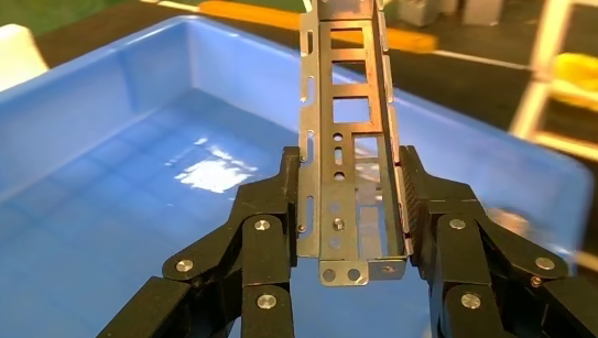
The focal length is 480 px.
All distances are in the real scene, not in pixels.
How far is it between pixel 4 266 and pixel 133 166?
0.108 metres

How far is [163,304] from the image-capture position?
99 millimetres

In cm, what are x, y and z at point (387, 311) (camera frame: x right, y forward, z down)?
(5.2, 28.3, 8.4)

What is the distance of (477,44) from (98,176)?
103.1 centimetres

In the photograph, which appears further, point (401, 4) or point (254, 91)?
point (401, 4)

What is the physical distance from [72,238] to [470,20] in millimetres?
1207

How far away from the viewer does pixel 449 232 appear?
0.380ft

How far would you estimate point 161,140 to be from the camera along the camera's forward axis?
0.396m

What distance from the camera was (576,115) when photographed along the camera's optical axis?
0.865 m

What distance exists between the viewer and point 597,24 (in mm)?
1195

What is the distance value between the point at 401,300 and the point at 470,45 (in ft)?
3.297

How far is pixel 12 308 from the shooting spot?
287 millimetres

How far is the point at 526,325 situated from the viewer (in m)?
0.107

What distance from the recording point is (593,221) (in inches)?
44.95

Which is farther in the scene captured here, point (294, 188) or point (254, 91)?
point (254, 91)

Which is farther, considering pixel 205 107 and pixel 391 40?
pixel 391 40

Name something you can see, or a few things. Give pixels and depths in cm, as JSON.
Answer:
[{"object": "bin", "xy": [19, 176], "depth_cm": 34.8}]

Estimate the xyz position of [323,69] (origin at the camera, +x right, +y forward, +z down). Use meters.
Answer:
(0.010, 0.185, -0.038)
